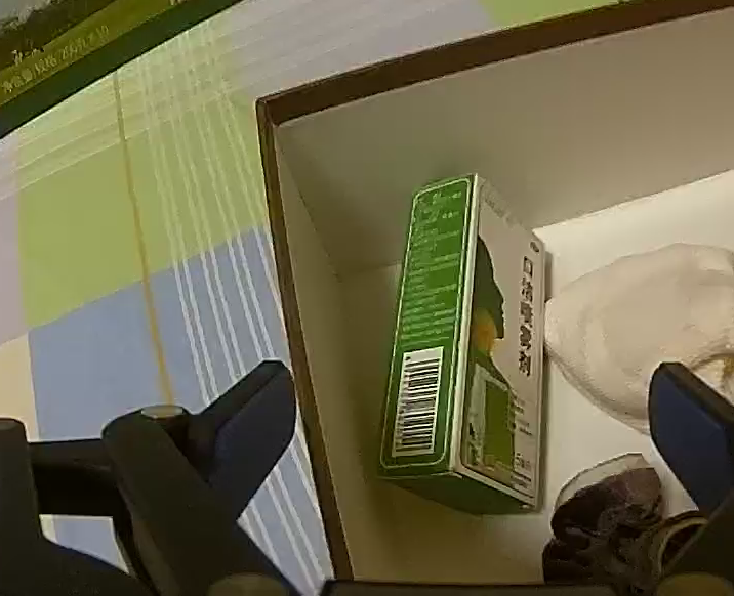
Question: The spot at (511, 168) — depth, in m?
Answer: 0.296 meters

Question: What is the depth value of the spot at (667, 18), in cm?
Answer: 24.3 centimeters

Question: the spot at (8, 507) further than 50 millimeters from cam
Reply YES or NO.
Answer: YES

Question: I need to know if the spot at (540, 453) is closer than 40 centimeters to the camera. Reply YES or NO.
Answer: YES

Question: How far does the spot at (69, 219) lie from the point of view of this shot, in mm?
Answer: 395 millimeters

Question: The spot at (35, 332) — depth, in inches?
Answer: 14.3 inches

